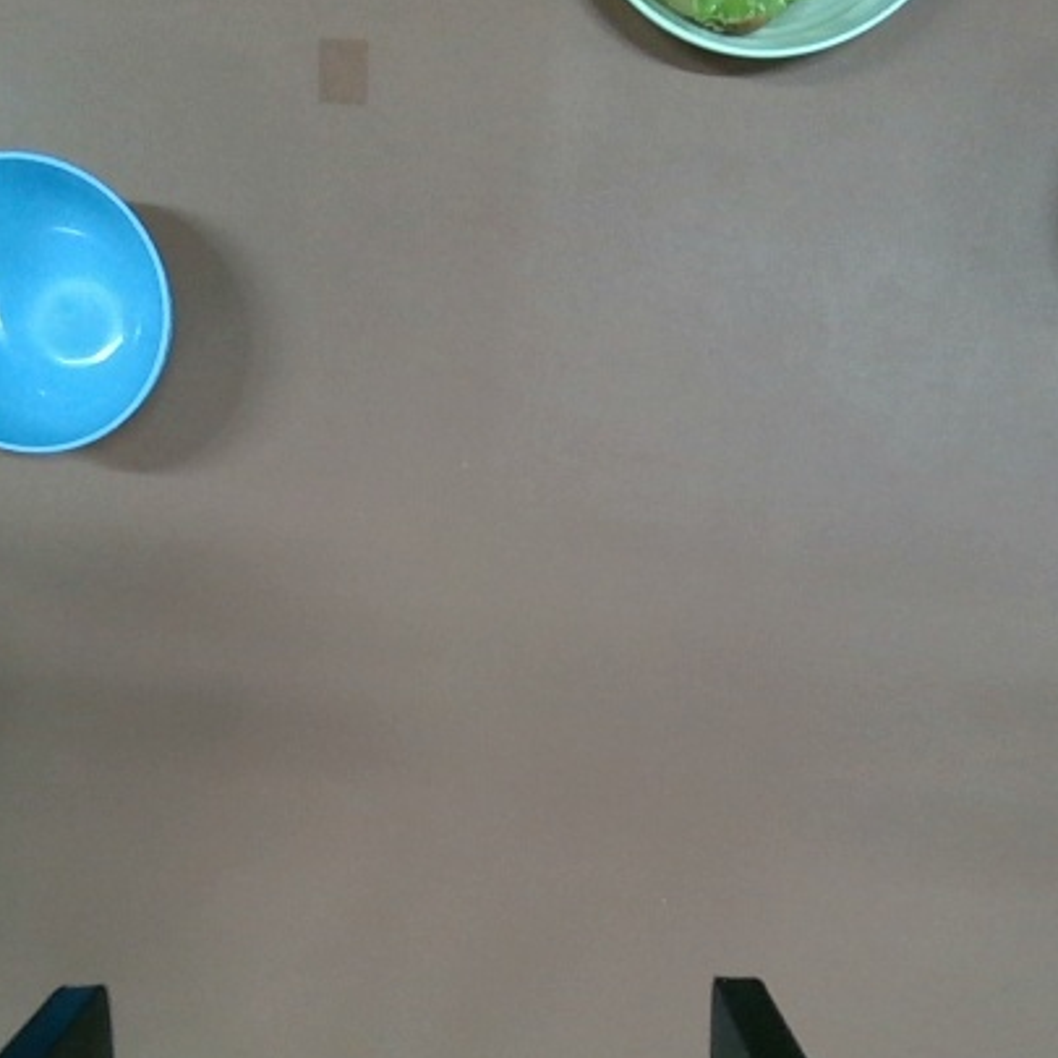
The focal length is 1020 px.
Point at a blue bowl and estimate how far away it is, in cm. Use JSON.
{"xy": [22, 278], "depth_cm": 50.6}
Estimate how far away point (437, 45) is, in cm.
49.4
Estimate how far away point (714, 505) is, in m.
0.546
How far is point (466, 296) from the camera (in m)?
0.521
